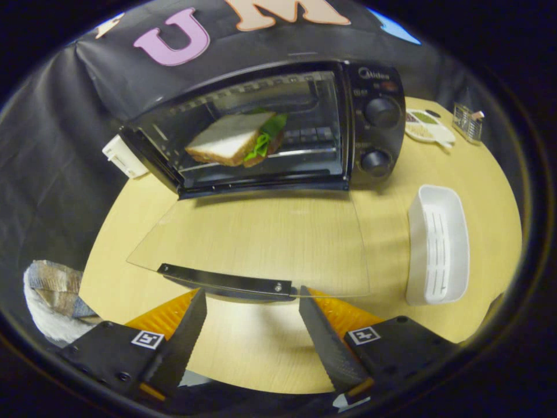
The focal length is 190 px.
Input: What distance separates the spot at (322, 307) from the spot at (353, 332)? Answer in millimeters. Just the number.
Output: 46
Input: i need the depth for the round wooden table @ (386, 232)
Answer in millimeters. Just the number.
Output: 236
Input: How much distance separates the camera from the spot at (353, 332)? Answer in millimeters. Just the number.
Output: 69
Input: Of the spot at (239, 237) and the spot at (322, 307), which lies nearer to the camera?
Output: spot at (322, 307)
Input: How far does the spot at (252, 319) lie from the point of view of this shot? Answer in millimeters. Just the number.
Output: 205
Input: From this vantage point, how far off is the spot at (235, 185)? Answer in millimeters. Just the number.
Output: 287
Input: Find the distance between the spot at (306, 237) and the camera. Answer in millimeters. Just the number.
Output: 260
